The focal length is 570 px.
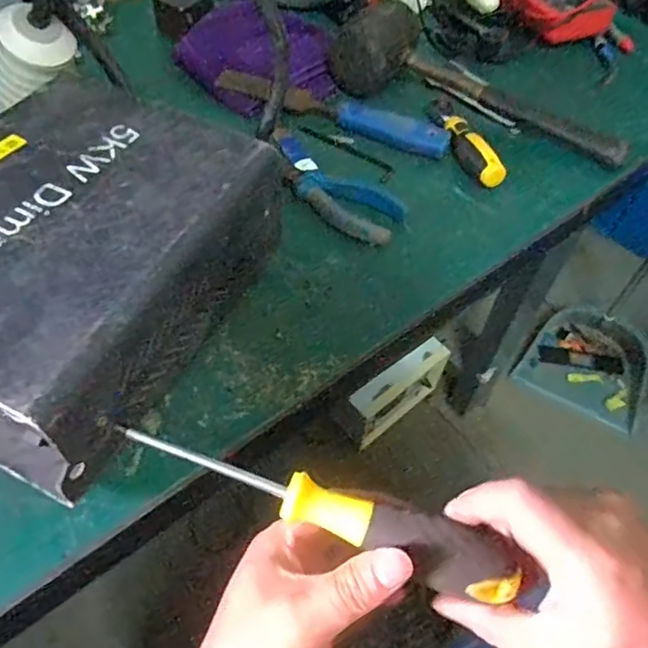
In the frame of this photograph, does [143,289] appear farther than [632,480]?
No

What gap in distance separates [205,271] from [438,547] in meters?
0.195

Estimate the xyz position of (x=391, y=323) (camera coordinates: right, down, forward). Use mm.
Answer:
(50, 0, 422)

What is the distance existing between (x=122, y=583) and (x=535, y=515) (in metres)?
0.983

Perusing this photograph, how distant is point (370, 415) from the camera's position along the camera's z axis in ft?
3.662

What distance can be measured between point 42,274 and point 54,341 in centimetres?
4.4

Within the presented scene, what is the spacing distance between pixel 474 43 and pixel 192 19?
315 mm

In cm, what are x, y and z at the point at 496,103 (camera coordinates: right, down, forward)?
(16.7, -21.3, 55.5)

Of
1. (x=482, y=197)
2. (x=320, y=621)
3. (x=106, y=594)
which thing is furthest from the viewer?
(x=106, y=594)

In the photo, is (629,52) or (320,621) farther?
(629,52)

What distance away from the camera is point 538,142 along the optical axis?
1.767 ft

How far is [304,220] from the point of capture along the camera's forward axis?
46.0 centimetres

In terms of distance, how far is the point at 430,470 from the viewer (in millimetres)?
1280

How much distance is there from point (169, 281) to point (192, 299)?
2.8cm

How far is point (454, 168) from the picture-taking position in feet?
1.706

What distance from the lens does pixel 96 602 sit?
1003 mm

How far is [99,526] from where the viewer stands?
0.324m

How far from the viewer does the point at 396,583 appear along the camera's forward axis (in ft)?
0.787

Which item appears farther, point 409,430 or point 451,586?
point 409,430

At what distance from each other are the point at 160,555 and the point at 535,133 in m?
0.931

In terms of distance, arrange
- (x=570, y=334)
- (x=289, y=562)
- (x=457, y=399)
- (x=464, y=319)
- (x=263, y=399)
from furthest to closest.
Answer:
(x=570, y=334) > (x=457, y=399) > (x=464, y=319) > (x=263, y=399) > (x=289, y=562)

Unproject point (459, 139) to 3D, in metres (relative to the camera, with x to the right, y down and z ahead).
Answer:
(0.124, -0.169, 0.524)

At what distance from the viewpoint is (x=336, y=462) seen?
1.215m
